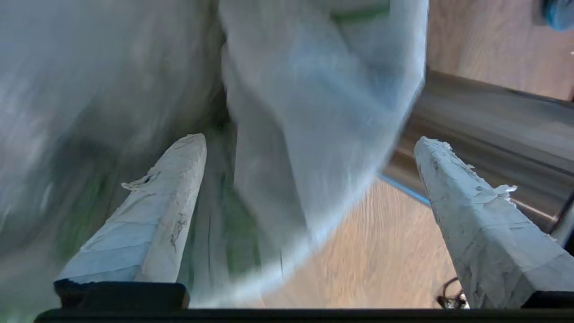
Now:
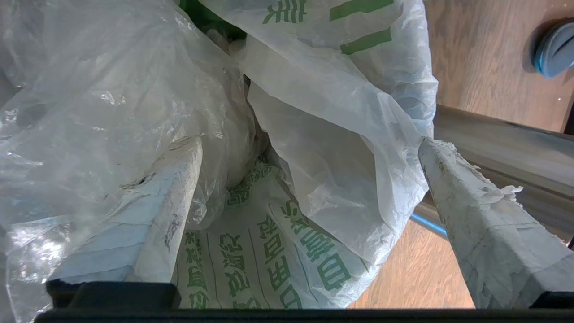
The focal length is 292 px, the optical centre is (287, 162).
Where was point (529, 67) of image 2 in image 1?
[539, 20]
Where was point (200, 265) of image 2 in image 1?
hidden
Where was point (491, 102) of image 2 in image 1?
[494, 62]
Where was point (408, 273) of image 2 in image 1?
[406, 241]
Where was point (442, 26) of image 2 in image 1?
out of view
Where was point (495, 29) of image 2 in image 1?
out of view
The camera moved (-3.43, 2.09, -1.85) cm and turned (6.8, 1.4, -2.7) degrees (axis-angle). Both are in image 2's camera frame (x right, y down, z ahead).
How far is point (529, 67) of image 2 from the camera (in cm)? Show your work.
Match in image 1: (539, 20)
Lens distortion: small
Without the rotation = (539, 20) rotated by (-6.8, -1.4, 2.7) degrees = (521, 74)
Disparity in x = 521 - 529 = -8 px, too small to triangulate
Estimated depth ≈ 68.4 cm
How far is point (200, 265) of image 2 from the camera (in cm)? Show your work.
Match in image 1: hidden, so can't triangulate
Estimated depth ≈ 18.0 cm
